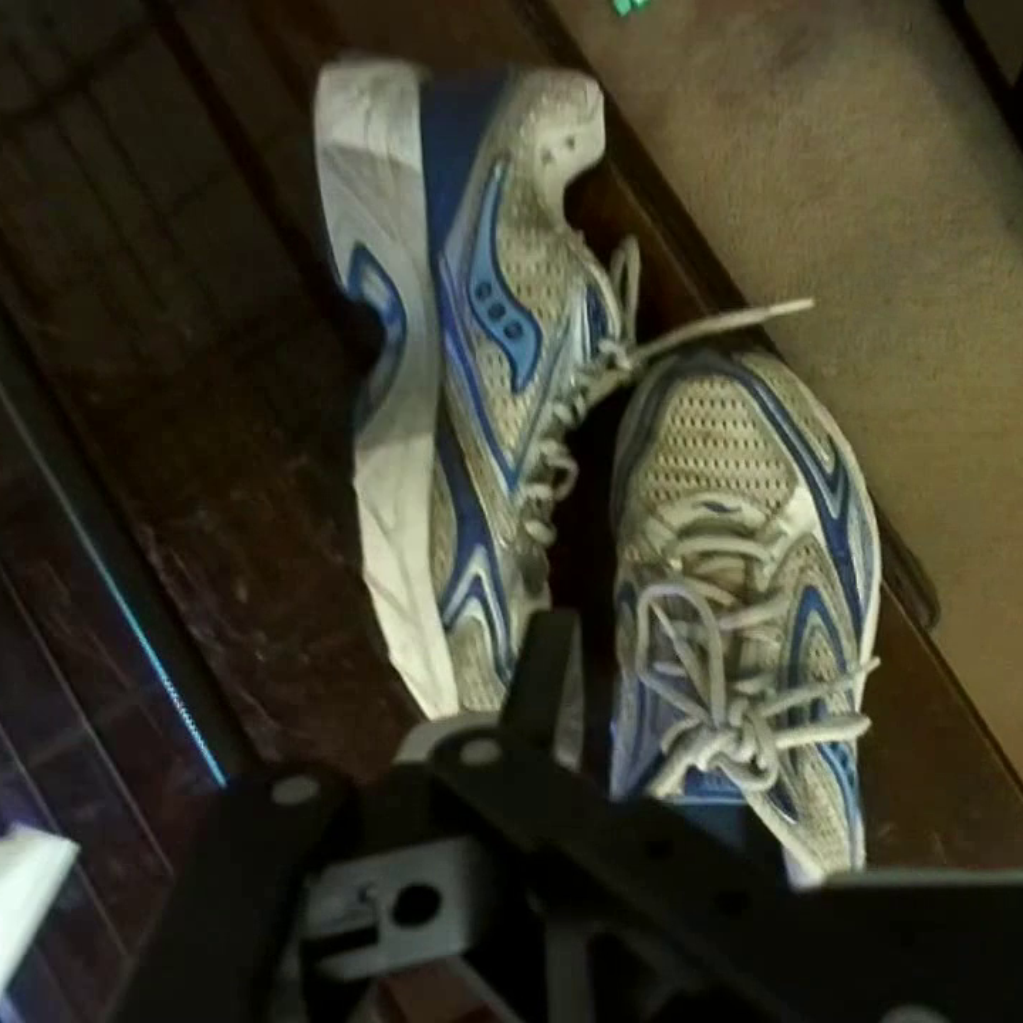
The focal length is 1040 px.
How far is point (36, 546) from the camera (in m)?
0.508
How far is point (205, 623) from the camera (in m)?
0.506
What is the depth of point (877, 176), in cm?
118.7
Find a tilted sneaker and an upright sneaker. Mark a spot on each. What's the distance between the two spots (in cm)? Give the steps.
Tilted sneaker: pixel (463, 384), depth ≈ 39.0 cm
Upright sneaker: pixel (748, 540), depth ≈ 39.1 cm
Gap across the image ≈ 12.1 cm
Depth gap = 39.1 - 39.0 = 0.1 cm
Straight-line distance = √(gap across the image² + depth gap²) = √(12.1² + 0.1²) = 12.1 cm
